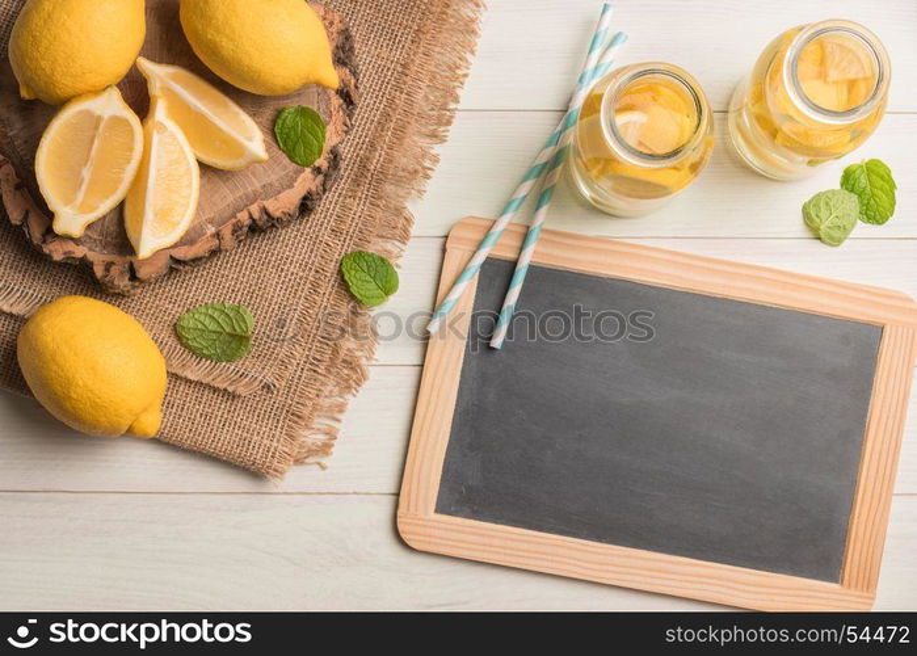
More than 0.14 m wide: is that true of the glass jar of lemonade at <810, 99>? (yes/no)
No.

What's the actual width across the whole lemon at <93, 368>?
0.066 m.

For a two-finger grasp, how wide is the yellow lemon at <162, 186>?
0.036 m.

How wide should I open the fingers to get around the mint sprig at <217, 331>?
0.033 m.

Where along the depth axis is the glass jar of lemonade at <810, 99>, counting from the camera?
0.660 m.

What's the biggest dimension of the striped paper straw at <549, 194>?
0.197 m.

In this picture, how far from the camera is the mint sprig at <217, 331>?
0.708 m.

